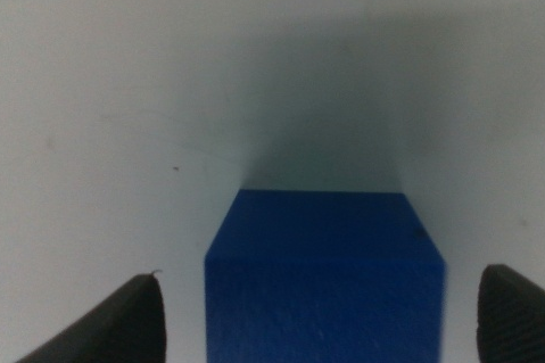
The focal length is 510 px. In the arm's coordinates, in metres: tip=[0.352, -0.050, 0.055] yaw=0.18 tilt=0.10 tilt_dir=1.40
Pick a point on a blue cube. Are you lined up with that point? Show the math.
Blue cube: at (325, 281)
Going straight down, the gripper lands at: (320, 310)
Offset right in the image ≈ 0.000 m
Offset up in the image ≈ 0.011 m
Image right, in the arm's axes = (cos(yaw), sin(yaw)) = (cos(0.18), sin(0.18)) = (0.984, 0.179)
Image up, in the arm's axes = (-sin(yaw), cos(yaw)) = (-0.179, 0.984)
Move = offset right * image right + offset up * image up = 0.000 * (0.984, 0.179) + 0.011 * (-0.179, 0.984) = (-0.002, 0.011) m
New position = tip + move = (0.352, -0.050) + (-0.002, 0.011) = (0.350, -0.039) m
Length of the move = sqrt((-0.002)^2 + 0.011^2) = 0.011 m
Lined up (within 0.02 m)? 0.011 < 0.02, so yes
